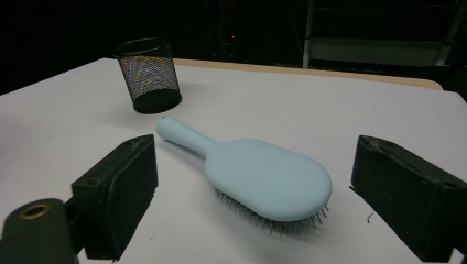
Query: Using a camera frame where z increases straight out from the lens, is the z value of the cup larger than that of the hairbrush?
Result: yes
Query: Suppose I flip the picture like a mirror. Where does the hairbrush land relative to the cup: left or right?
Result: left
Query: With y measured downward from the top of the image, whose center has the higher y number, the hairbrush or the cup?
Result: the hairbrush
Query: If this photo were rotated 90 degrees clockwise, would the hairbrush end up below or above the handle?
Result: below
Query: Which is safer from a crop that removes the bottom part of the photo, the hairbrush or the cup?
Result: the cup
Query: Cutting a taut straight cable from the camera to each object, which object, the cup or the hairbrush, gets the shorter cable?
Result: the hairbrush
